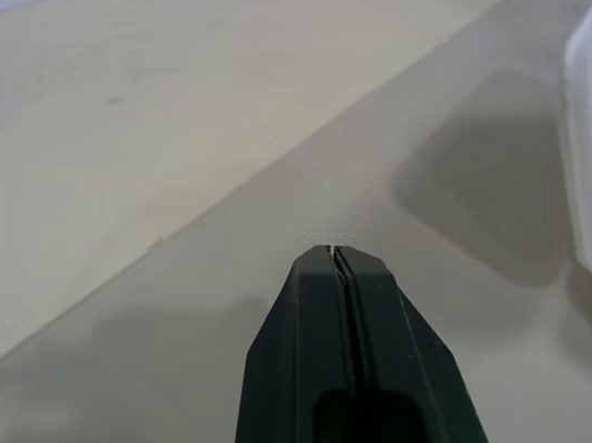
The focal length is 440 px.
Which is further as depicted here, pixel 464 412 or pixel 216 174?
pixel 216 174

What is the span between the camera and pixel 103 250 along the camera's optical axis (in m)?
0.178

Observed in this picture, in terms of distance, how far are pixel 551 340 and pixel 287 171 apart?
0.135 m

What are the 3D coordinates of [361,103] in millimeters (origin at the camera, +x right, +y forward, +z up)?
(41, 270, 73)

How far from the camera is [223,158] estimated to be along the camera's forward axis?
226 mm

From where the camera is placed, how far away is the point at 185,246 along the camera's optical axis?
0.178 m

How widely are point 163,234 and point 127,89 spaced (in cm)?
14.5

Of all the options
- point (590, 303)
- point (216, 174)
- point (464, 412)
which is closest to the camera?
point (464, 412)

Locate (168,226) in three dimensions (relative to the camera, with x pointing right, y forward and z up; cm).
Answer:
(-5.5, 18.8, -0.2)

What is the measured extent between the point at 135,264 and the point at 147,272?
0.010m

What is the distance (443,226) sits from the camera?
0.603 feet

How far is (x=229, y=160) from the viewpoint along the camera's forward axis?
0.737 feet

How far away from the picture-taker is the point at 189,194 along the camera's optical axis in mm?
205

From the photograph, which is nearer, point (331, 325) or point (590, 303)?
point (331, 325)

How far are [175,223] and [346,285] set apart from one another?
13.2cm

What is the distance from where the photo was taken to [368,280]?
72mm

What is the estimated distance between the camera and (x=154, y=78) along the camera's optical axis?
0.974 feet

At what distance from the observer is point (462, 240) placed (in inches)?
6.97

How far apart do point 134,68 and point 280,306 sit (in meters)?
0.288

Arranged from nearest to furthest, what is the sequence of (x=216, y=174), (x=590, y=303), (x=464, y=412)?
(x=464, y=412) < (x=590, y=303) < (x=216, y=174)

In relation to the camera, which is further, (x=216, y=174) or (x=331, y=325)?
(x=216, y=174)

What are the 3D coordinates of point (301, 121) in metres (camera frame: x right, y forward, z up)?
(0.003, 0.255, 0.059)
